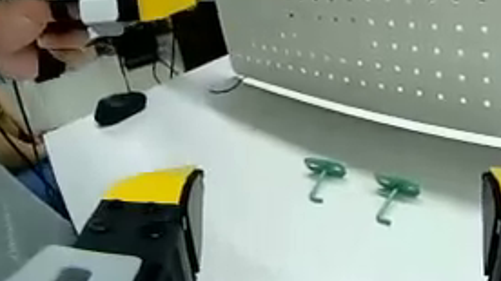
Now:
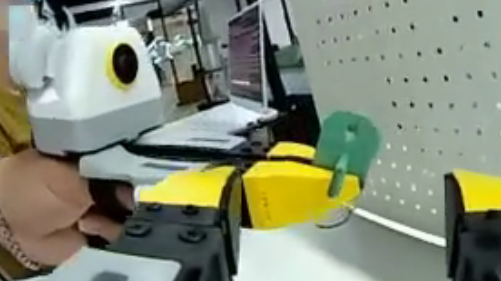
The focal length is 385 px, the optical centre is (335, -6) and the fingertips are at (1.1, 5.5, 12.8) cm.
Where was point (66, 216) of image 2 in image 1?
[32, 33]
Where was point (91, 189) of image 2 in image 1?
[52, 10]
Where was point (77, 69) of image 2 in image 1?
out of view
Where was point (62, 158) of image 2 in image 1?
out of view
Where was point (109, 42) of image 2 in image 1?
out of view
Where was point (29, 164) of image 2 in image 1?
[11, 3]
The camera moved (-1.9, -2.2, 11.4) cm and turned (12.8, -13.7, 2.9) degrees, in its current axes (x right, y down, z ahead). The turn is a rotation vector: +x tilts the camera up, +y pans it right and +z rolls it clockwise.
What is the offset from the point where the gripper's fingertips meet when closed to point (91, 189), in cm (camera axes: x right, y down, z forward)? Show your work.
Match in image 1: (52, 10)
Lens distortion: too large to triangulate
Depth ≈ 14.1 cm
Right of the camera ≈ -11.8 cm
Down from the camera ≈ 9.5 cm
From the fingertips = (right, down, depth) − fingertips = (-11.8, 9.5, 14.1) − (1.1, 5.5, 12.8) = (-12.9, 4.0, 1.3) cm
Is that point where the fingertips would close? no
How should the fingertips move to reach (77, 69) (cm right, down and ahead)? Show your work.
Match in image 1: out of view, so can't triangulate
Depth ≈ 15.6 cm
Right of the camera ≈ -12.7 cm
Down from the camera ≈ 3.7 cm
From the fingertips = (right, down, depth) − fingertips = (-12.7, 3.7, 15.6) − (1.1, 5.5, 12.8) = (-13.8, -1.8, 2.8) cm
Is that point where the fingertips would close? no
